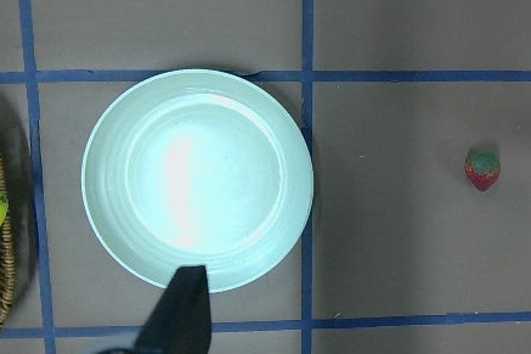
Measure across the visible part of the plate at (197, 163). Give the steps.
True size ≈ 19.6 cm
Edges: (81, 168), (312, 190)
Size in pixels = sqrt((312 - 81)^2 + (190 - 168)^2) = 232 px
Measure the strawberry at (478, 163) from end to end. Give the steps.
True size ≈ 3.2 cm
Edges: (469, 155), (495, 180)
Size in pixels = sqrt((495 - 469)^2 + (180 - 155)^2) = 36 px
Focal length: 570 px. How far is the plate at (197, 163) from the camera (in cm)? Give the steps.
Distance from the camera = focal length * true size / size in pixels = 570 * 19.6 / 232 = 48.2 cm
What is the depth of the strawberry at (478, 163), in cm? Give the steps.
Distance from the camera = focal length * true size / size in pixels = 570 * 3.2 / 36 = 50.7 cm
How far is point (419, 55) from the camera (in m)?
0.514
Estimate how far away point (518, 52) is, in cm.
52.1
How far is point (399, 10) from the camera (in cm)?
50.6
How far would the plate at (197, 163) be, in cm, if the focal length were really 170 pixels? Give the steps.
Distance from the camera = focal length * true size / size in pixels = 170 * 19.6 / 232 = 14.4 cm
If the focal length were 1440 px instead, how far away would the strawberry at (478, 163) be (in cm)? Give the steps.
Distance from the camera = focal length * true size / size in pixels = 1440 * 3.2 / 36 = 128.0 cm
